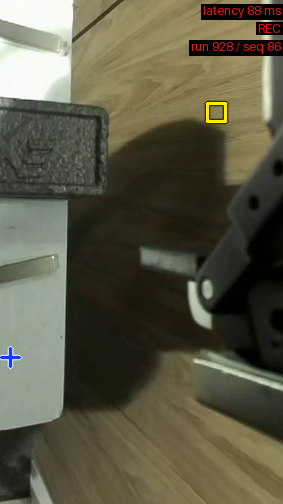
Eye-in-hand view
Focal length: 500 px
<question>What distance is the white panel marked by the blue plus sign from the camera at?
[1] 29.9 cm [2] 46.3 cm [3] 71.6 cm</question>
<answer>1</answer>
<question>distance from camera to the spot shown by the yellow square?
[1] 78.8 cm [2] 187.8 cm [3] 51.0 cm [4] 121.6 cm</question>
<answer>3</answer>
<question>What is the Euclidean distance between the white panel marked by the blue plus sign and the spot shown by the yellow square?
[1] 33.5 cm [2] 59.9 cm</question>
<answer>1</answer>
